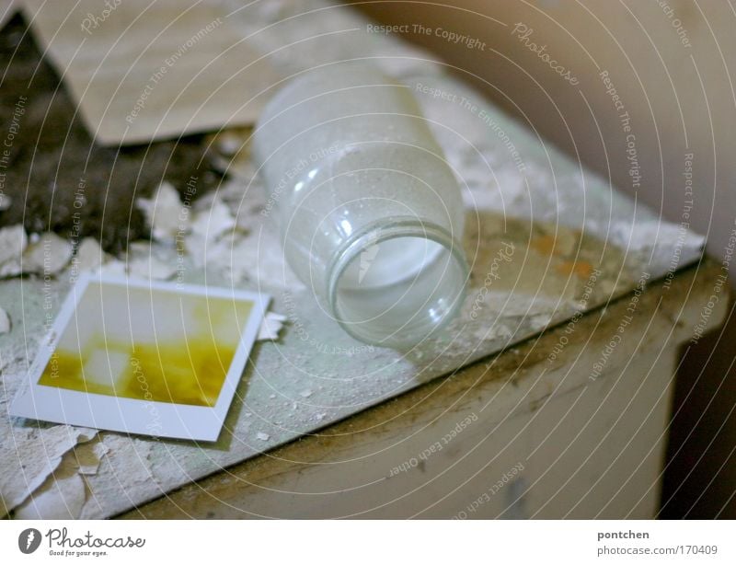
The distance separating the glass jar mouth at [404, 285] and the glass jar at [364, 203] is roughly 5.3 cm.
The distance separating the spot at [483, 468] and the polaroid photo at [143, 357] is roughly 15.8 cm.
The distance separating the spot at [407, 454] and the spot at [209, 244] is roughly 14.5 cm.
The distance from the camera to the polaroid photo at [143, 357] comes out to 47.0 cm.
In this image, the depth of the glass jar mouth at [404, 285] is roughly 49.2 cm.
